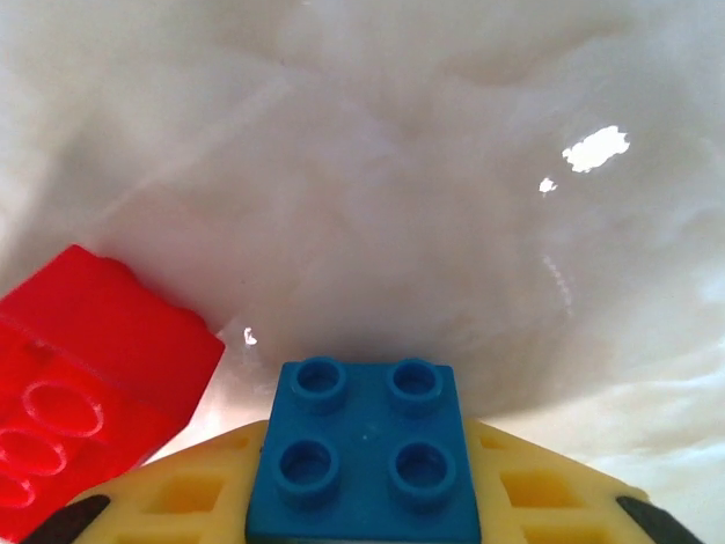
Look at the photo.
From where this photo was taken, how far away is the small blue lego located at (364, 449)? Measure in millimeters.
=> Roughly 69 millimeters from the viewpoint.
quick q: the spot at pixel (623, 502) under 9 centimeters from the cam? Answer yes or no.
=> Yes
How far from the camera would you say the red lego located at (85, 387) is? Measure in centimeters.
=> I'd estimate 6.9 centimeters.
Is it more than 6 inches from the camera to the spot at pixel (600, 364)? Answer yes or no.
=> No
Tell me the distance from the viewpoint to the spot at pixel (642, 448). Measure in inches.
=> Looks like 3.9 inches.
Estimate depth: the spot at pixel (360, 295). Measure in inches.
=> 3.3 inches or so.
